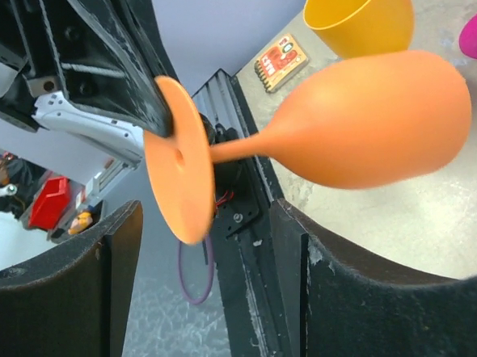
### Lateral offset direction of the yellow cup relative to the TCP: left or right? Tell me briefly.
Easy: right.

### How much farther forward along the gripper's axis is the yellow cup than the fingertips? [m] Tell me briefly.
Around 0.19 metres to go.

